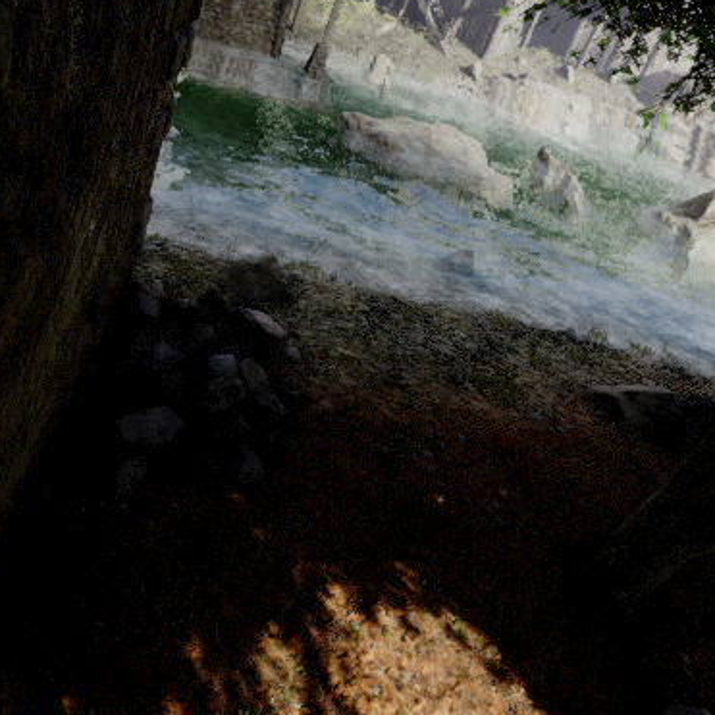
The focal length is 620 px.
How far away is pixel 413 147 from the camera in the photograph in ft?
69.6

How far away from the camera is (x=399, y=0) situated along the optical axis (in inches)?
1507

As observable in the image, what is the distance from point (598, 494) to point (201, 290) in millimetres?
6445

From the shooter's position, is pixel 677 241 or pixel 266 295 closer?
pixel 266 295

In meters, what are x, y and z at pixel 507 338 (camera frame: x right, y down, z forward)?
(2.83, -0.47, 12.74)

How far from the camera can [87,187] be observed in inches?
147

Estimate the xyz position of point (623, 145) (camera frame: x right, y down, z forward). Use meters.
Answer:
(14.49, -11.97, 35.70)

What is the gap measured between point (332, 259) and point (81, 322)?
364 inches

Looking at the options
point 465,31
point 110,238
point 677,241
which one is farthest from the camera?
point 465,31

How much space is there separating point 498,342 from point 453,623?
280 inches

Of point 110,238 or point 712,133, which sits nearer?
point 110,238

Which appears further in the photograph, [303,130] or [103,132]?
[303,130]

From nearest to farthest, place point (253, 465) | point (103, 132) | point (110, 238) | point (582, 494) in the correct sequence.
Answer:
point (103, 132)
point (110, 238)
point (253, 465)
point (582, 494)

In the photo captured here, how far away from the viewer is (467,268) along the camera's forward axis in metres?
16.3

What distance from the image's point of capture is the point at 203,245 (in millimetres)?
12326

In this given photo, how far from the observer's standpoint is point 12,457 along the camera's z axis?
4.18 m

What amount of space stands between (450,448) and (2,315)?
606cm

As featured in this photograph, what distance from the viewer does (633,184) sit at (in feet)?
104

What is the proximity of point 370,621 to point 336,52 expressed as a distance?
31860mm

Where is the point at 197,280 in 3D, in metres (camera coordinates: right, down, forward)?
(-2.86, -1.39, 10.62)

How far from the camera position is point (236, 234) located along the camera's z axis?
13668 mm

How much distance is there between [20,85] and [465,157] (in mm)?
21796

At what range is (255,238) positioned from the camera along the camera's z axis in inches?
544
